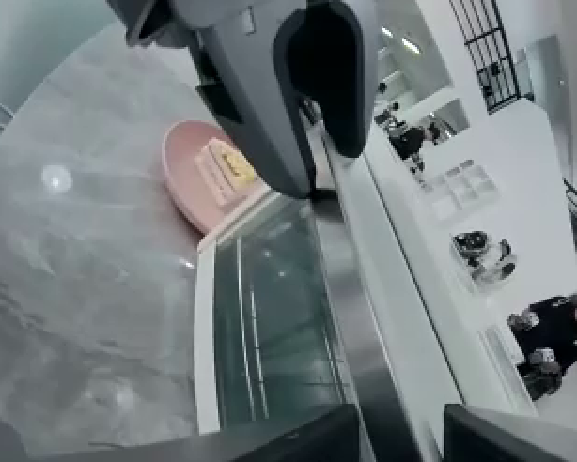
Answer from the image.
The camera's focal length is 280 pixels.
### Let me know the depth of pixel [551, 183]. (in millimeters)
3020 millimeters

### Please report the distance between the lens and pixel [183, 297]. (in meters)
0.334 meters

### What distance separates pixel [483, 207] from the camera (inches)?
142.2 inches

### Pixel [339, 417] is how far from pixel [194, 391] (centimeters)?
24.1 centimeters

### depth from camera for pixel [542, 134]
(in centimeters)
346.2 centimeters

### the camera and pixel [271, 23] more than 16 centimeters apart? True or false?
false

